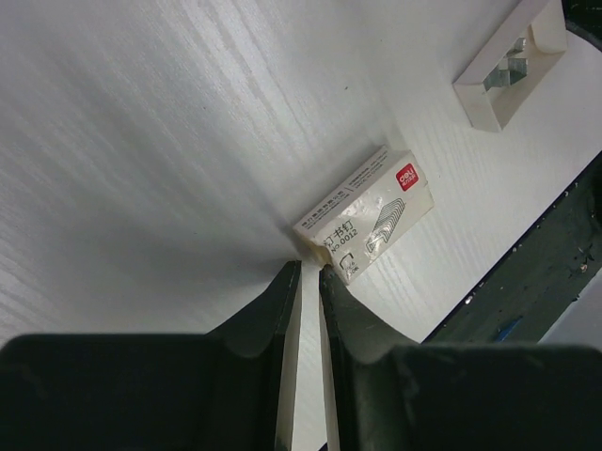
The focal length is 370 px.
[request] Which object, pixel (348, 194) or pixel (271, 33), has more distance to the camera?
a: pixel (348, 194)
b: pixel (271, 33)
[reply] a
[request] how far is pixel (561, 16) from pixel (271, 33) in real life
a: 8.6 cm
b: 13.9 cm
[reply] b
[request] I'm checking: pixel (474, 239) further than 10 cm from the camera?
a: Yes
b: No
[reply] a
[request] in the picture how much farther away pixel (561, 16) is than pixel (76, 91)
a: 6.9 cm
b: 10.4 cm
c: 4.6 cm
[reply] a
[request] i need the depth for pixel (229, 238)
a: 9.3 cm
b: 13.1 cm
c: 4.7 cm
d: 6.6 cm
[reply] b
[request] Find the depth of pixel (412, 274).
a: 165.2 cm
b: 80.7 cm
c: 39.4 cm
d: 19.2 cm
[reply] d
